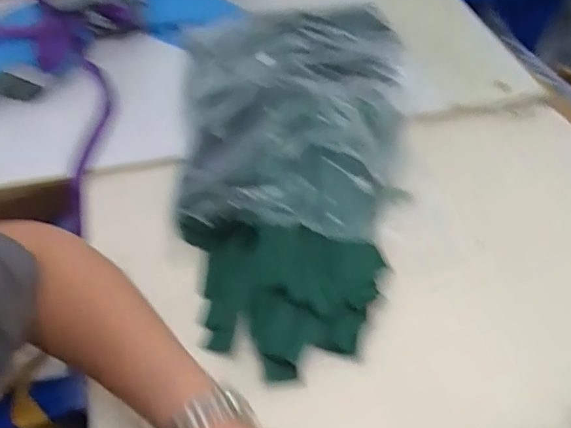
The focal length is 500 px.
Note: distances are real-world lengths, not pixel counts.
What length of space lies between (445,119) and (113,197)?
36.8 cm

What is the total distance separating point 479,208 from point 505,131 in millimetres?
112

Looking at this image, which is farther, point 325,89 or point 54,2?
point 54,2

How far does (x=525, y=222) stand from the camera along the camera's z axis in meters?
0.483

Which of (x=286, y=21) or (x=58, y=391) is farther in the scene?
(x=58, y=391)

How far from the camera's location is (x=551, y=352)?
0.388m

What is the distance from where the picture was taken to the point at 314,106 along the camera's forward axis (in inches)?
18.21

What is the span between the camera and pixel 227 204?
0.429m

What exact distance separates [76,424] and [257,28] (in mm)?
515

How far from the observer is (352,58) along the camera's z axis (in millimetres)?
526

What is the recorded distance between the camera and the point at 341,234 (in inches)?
16.21

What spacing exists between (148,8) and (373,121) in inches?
13.92

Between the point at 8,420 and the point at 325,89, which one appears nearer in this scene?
the point at 325,89

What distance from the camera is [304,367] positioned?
1.215 ft

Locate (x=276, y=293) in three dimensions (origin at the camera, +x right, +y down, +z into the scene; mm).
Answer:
(-7, 63, 399)

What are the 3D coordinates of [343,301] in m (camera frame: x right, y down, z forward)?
(0.046, 0.069, 0.394)

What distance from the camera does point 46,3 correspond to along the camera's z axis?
0.609 metres

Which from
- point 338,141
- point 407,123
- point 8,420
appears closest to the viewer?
point 338,141

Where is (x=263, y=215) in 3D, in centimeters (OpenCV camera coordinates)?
(-1.8, 0.2, 42.3)

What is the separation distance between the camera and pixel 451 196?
19.37 inches

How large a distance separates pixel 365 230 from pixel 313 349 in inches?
4.31

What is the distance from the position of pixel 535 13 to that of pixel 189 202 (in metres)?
1.064

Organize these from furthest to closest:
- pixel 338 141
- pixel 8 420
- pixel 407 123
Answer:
pixel 8 420 → pixel 407 123 → pixel 338 141
